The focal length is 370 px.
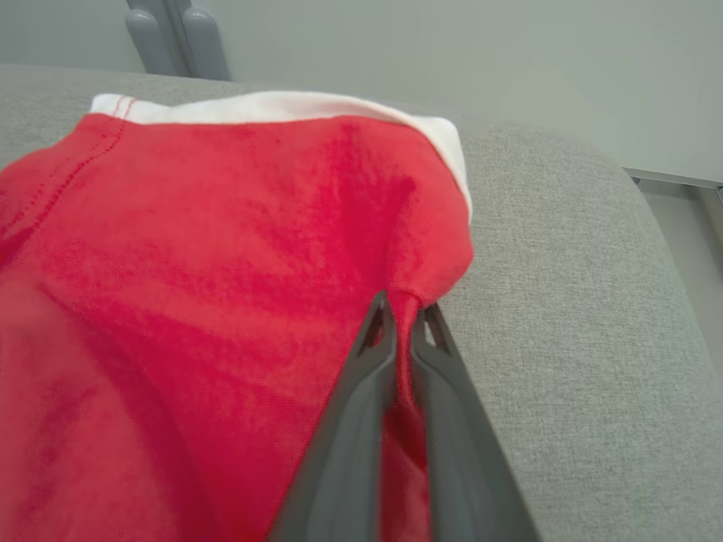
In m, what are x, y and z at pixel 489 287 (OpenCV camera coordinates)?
(0.056, 0.007, 0.160)

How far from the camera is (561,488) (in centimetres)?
13.2

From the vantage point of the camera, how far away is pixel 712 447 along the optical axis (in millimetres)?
143

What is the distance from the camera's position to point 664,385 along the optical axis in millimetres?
153

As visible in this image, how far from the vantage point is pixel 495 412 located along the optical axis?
0.457 feet

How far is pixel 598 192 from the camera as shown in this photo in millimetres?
193

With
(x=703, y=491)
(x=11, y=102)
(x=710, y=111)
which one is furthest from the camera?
(x=710, y=111)

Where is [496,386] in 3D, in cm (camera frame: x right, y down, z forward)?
(5.4, 4.6, 14.3)

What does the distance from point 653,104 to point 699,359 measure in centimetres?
50.9

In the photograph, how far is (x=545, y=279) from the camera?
16.5cm

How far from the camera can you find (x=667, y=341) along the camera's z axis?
0.529 feet

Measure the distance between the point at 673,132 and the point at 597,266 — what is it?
56.4 centimetres

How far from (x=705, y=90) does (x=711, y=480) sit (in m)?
0.572

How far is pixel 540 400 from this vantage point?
0.144 m

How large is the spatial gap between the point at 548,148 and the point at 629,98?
43.4cm

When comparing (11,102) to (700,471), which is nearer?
(700,471)

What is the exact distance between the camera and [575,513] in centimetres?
12.9

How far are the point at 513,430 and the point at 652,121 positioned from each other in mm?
611

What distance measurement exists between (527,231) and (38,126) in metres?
0.218

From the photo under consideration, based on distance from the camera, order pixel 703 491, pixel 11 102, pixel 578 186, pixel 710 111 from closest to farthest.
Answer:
pixel 703 491
pixel 11 102
pixel 578 186
pixel 710 111

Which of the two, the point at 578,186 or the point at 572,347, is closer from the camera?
the point at 572,347

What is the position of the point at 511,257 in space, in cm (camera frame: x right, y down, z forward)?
(7.0, -0.6, 16.7)

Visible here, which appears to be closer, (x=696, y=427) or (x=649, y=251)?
(x=696, y=427)
